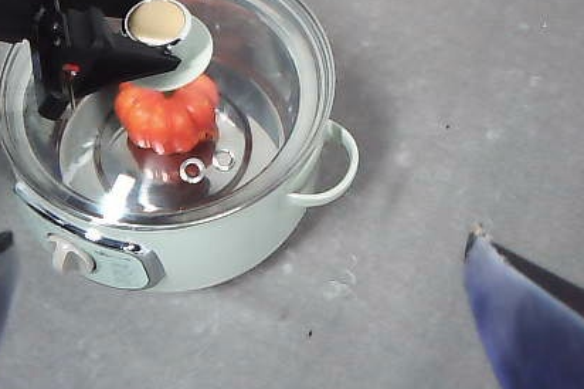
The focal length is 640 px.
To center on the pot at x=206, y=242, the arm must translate left.
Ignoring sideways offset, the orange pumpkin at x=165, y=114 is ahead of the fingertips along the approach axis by 33.2 centimetres.
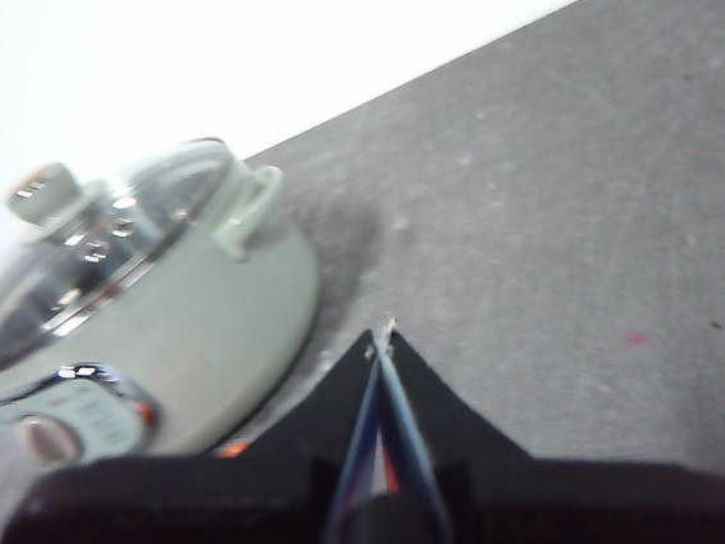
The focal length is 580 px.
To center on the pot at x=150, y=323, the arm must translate left.
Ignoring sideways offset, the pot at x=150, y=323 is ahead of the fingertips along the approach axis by 17.5 centimetres.
